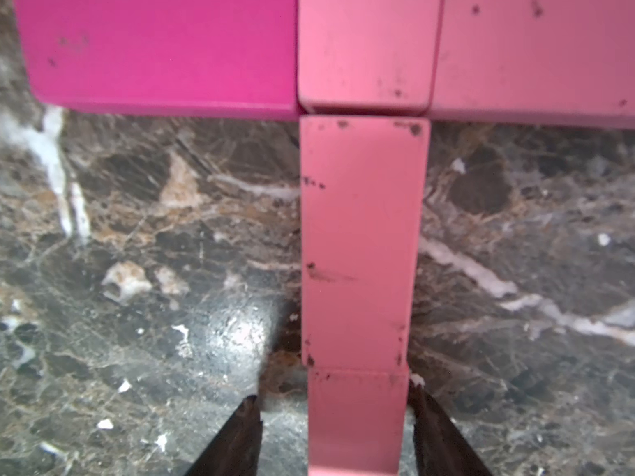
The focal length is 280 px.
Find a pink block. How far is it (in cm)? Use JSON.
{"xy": [148, 55], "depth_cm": 6.0}
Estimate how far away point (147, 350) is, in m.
0.10
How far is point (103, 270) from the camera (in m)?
0.09
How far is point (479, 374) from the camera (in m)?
0.09
